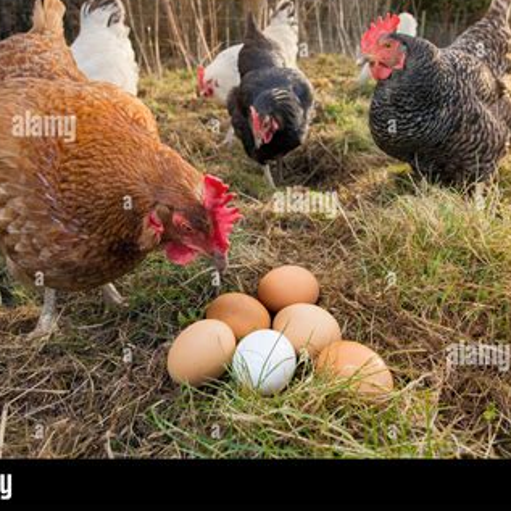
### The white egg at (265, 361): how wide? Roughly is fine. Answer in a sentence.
The white egg at (265, 361) measures 0.04 metres across.

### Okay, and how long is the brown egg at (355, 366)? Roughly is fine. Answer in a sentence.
End to end, the brown egg at (355, 366) spans about 0.05 metres.

